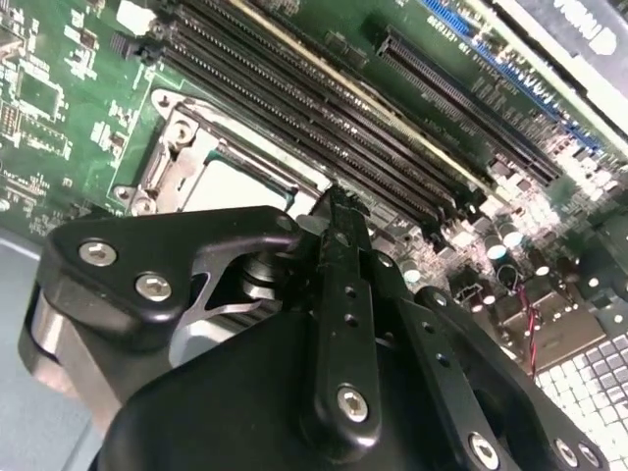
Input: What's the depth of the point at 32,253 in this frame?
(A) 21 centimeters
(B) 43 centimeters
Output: (A)
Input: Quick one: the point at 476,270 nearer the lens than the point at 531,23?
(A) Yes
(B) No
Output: (B)
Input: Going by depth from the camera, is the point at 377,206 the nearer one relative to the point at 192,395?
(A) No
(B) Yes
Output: (A)
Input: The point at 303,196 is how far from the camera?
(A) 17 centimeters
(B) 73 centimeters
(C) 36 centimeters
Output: (A)
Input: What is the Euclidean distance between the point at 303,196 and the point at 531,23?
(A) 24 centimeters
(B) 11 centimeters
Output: (B)
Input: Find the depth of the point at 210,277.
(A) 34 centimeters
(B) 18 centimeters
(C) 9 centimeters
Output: (C)
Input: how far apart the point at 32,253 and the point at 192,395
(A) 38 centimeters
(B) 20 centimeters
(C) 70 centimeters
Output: (B)
